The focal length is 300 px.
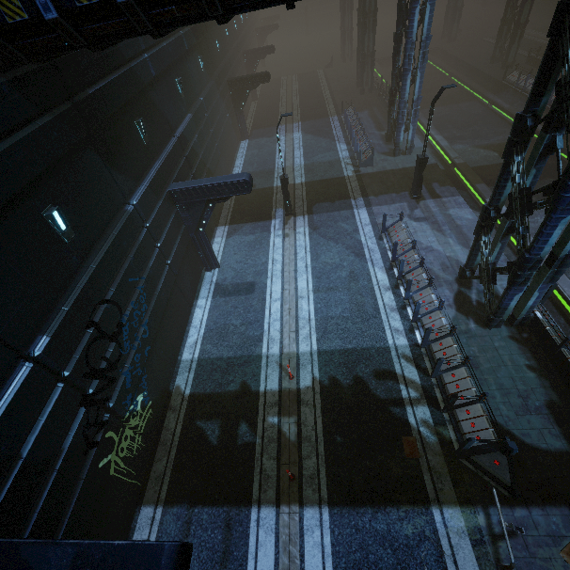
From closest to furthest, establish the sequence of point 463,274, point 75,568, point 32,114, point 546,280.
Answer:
point 75,568 < point 32,114 < point 546,280 < point 463,274

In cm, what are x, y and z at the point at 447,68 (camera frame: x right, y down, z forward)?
(1859, -2486, 3508)

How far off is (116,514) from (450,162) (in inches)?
1038

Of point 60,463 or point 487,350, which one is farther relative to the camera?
point 487,350

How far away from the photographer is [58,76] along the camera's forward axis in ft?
25.5

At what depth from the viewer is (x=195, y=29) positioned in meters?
18.6

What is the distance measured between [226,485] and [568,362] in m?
11.5

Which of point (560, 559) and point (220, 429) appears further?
point (220, 429)

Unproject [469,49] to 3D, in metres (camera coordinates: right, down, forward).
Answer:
(22.61, -28.85, 37.53)

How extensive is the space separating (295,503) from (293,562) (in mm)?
1256

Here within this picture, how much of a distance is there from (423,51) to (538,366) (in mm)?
17719

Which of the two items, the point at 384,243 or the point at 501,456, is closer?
the point at 501,456

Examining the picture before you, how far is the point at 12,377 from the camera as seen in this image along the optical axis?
5.93 meters

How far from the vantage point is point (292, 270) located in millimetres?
15438

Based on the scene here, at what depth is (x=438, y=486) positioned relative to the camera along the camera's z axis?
8509 mm

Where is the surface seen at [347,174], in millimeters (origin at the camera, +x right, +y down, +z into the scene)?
(4378, -7754, 21292)

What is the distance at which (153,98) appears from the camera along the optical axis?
12.9 m

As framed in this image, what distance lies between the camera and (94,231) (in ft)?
28.3

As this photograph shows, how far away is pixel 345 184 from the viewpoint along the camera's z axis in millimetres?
20386

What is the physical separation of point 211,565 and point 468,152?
2784cm

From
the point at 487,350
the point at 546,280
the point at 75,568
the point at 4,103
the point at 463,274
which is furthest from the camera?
the point at 463,274

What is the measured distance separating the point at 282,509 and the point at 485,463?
5.86m

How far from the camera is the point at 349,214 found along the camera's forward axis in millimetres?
17997
